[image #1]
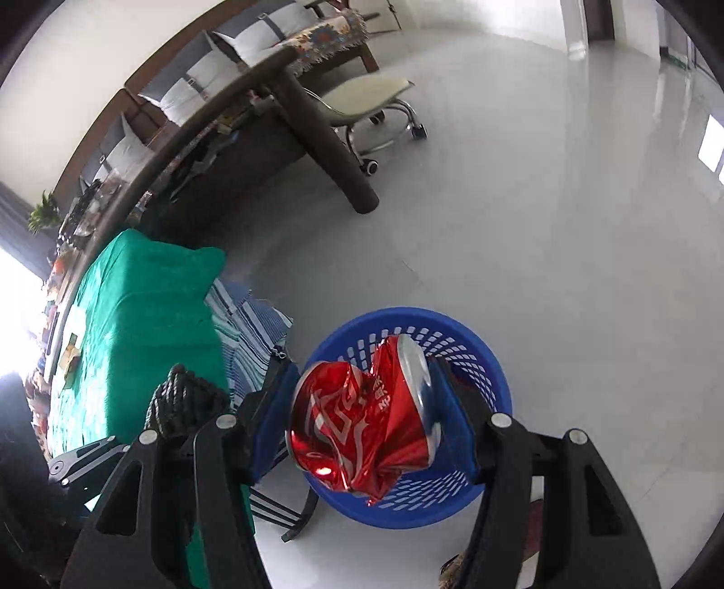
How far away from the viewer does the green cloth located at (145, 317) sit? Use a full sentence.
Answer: The green cloth located at (145, 317) is at a depth of 22.0 centimeters.
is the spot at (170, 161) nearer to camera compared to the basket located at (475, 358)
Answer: No.
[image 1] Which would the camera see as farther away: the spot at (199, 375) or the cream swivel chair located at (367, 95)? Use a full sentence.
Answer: Depth comparison of the spot at (199, 375) and the cream swivel chair located at (367, 95): the farther is the cream swivel chair located at (367, 95).
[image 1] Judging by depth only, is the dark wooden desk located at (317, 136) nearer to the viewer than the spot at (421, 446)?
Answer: No.
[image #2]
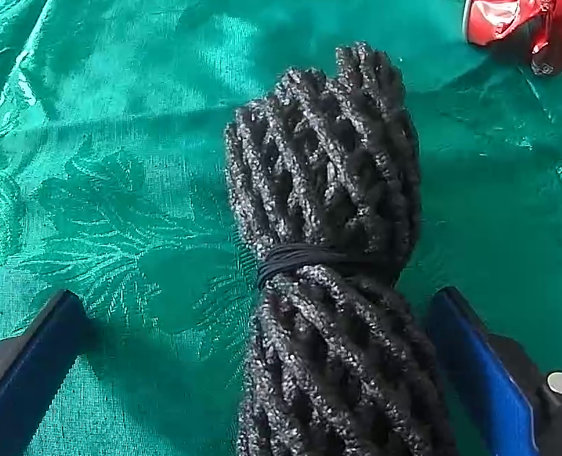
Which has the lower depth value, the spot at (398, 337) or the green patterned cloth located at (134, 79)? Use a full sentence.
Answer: Looking at the spot at (398, 337) and the green patterned cloth located at (134, 79), what sits nearer the lens is the spot at (398, 337).
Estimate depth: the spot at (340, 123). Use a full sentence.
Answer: The distance from the camera to the spot at (340, 123) is 9.8 centimeters.
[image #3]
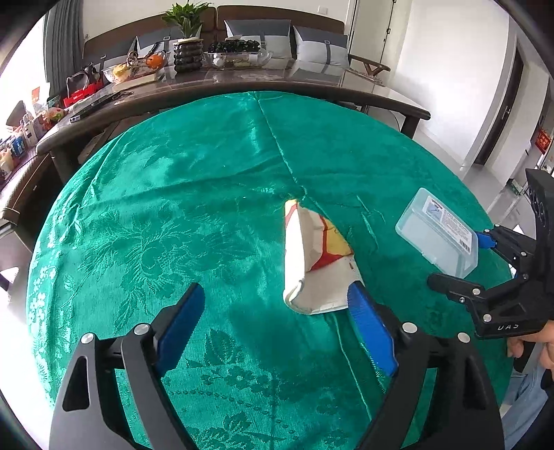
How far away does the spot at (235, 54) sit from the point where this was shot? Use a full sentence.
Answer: Along the camera's viewing axis, the spot at (235, 54) is 48.0 centimeters out.
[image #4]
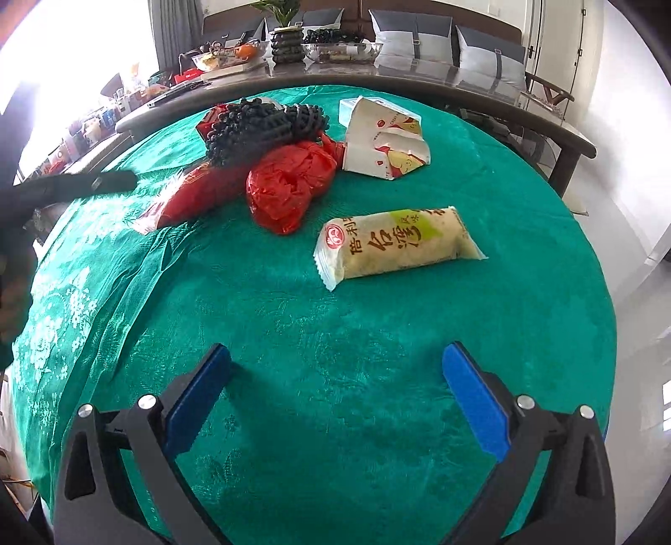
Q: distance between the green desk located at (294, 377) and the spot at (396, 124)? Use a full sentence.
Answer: The distance separating the green desk located at (294, 377) and the spot at (396, 124) is roughly 21.9 centimeters.
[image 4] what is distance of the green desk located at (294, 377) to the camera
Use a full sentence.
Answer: The distance from the camera to the green desk located at (294, 377) is 10.7 centimeters.
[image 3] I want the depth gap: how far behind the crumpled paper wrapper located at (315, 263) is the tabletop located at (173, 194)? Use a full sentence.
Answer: Subtracting the depth of the crumpled paper wrapper located at (315, 263) from that of the tabletop located at (173, 194) gives 4.9 centimeters.
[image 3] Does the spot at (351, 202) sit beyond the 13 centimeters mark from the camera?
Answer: Yes.
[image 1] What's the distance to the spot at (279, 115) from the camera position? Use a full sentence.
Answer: The picture puts the spot at (279, 115) at a depth of 71.0 centimeters.
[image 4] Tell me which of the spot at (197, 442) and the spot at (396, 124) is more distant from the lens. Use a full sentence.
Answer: Out of the spot at (197, 442) and the spot at (396, 124), the one further from the camera is the spot at (396, 124).
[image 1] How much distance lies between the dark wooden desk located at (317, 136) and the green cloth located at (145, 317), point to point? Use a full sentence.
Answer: The estimated distance from the green cloth located at (145, 317) to the dark wooden desk located at (317, 136) is 52.2 centimeters.
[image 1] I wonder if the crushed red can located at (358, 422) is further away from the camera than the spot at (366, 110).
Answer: No.
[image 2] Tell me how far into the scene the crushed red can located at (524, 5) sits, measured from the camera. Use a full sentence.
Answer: The camera depth at the crushed red can located at (524, 5) is 13.4 centimeters.
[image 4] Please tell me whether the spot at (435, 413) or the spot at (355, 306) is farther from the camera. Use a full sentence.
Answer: Looking at the spot at (435, 413) and the spot at (355, 306), the one further back is the spot at (355, 306).
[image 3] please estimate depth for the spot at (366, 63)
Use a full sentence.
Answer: The spot at (366, 63) has a depth from the camera of 141.8 centimeters.
